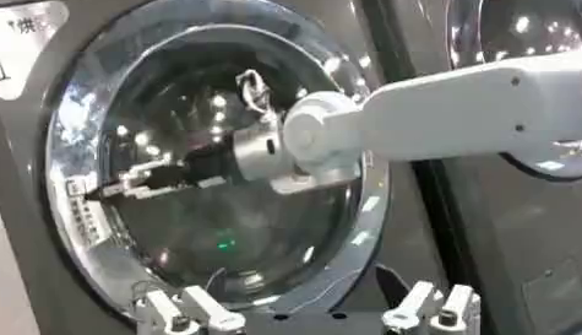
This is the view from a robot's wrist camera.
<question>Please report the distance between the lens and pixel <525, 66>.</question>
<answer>The camera is 32.6cm from pixel <525, 66>.</answer>
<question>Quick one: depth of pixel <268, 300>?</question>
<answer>Estimated at 62.4cm.</answer>
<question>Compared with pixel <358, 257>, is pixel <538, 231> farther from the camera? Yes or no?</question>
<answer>Yes</answer>
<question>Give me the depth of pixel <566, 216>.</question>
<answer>It's 84.7cm away.</answer>
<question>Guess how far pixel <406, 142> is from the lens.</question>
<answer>38.8cm or so.</answer>
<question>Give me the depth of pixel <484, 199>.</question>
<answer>It's roughly 77.3cm from the lens.</answer>
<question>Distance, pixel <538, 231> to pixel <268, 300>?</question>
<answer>Estimated: 56.6cm.</answer>
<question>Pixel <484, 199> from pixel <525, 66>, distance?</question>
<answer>Around 50.3cm.</answer>
